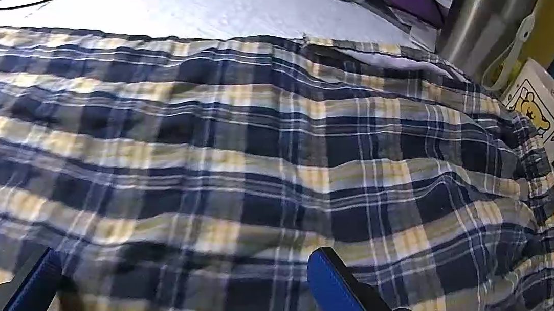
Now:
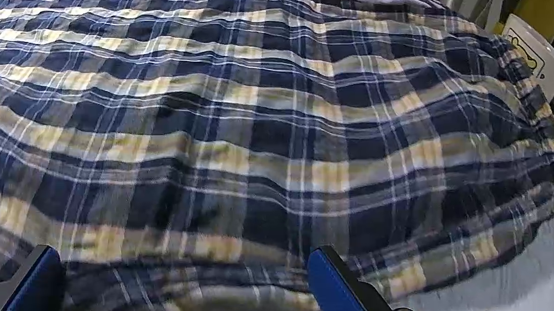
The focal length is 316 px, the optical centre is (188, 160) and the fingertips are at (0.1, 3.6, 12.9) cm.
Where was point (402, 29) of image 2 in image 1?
[417, 114]
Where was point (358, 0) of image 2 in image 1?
[365, 63]
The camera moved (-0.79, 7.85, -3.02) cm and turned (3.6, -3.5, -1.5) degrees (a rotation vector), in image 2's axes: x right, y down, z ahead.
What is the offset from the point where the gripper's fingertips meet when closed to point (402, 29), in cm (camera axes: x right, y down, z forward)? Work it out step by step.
Match in image 1: (417, 114)
Lens distortion: too large to triangulate
Depth ~ 17.4 cm
Right of the camera ~ 15.4 cm
Down from the camera ~ -9.4 cm
From the fingertips = (right, down, depth) - fingertips = (15.4, -9.4, 17.4) - (0.1, 3.6, 12.9) = (15.3, -13.0, 4.5) cm
Between the fingers? no
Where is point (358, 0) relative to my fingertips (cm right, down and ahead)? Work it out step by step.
Match in image 1: (365, 63)
Lens distortion: too large to triangulate
Depth ~ 20.4 cm
Right of the camera ~ 13.7 cm
Down from the camera ~ -13.0 cm
From the fingertips = (right, down, depth) - fingertips = (13.7, -13.0, 20.4) - (0.1, 3.6, 12.9) = (13.6, -16.6, 7.5) cm
Between the fingers? no
